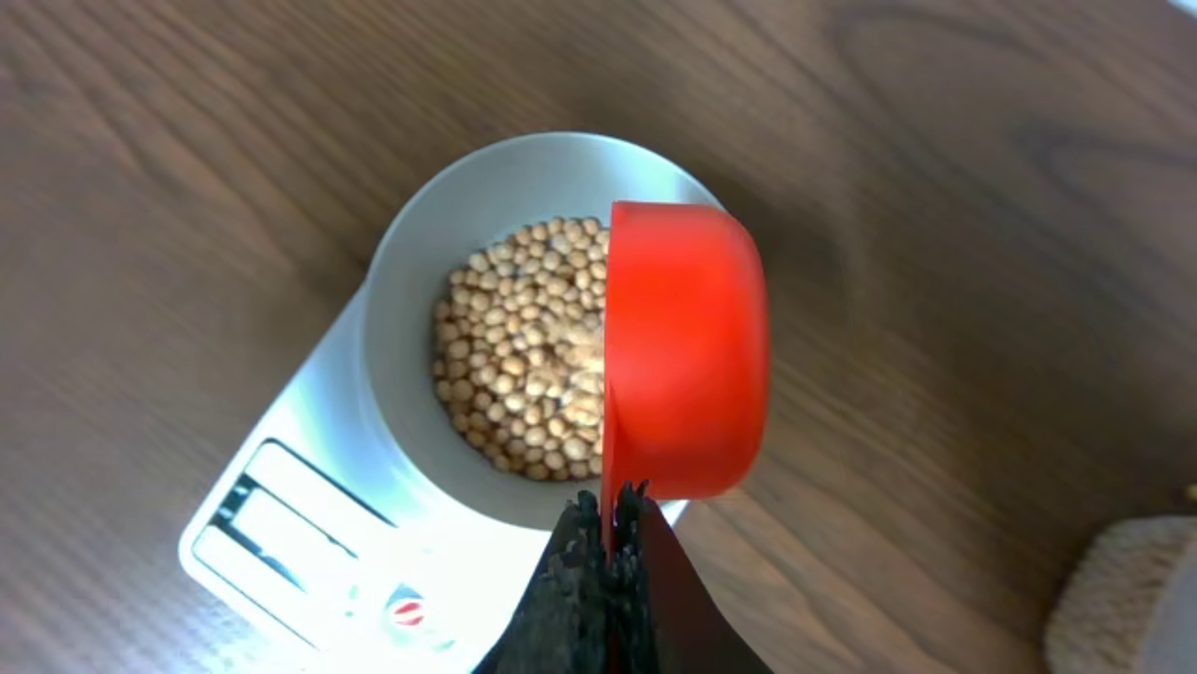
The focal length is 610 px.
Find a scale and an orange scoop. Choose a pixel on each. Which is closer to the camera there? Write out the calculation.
Scale: pixel (360, 564), depth ≈ 22.8 cm
Orange scoop: pixel (687, 321), depth ≈ 10.3 cm
Comparison: 10.3 < 22.8
Answer: orange scoop
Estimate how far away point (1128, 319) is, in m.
0.27
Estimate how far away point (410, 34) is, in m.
0.28
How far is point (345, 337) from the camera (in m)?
0.24
